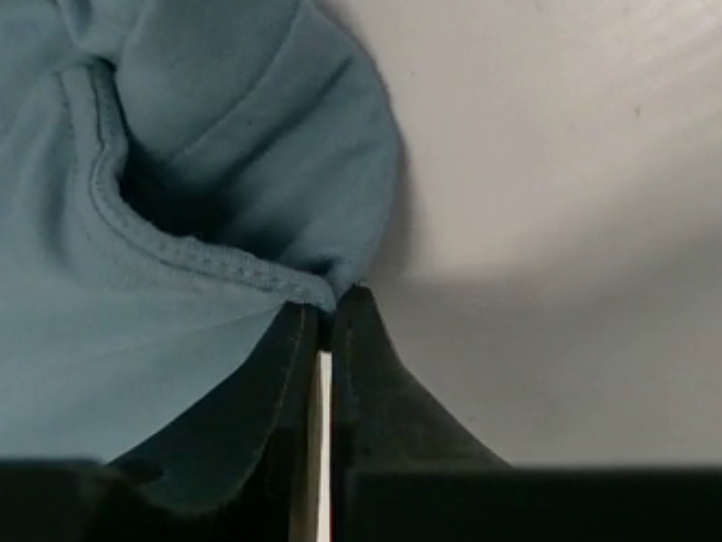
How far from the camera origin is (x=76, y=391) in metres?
0.20

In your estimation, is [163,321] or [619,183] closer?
[619,183]

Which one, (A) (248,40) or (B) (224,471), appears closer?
(B) (224,471)

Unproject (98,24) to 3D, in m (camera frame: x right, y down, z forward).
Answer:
(-0.050, -0.047, 0.159)

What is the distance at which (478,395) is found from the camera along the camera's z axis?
0.17 metres

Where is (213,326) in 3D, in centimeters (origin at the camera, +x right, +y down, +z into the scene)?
(-2.9, 1.1, 17.3)

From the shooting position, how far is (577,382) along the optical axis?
157mm

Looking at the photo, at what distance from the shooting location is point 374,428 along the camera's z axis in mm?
89

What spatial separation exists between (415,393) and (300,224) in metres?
0.07

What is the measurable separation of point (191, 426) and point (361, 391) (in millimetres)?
20

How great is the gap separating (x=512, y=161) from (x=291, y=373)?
0.202 feet

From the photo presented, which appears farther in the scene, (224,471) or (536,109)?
(536,109)

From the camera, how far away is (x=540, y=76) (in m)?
0.14

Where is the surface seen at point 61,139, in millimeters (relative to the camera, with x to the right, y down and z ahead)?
(-61, -27, 172)

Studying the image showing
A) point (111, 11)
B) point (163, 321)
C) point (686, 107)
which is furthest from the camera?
point (163, 321)

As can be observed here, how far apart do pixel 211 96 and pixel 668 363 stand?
0.303 feet

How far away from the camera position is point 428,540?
33mm

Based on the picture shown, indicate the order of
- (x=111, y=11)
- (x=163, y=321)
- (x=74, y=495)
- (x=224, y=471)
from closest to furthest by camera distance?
1. (x=74, y=495)
2. (x=224, y=471)
3. (x=111, y=11)
4. (x=163, y=321)

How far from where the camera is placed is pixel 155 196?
0.17 metres

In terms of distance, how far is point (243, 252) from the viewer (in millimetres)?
160

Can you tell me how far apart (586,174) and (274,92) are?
0.06m

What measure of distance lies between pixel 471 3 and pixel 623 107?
3.0cm

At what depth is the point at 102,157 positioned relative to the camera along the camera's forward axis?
0.16 m
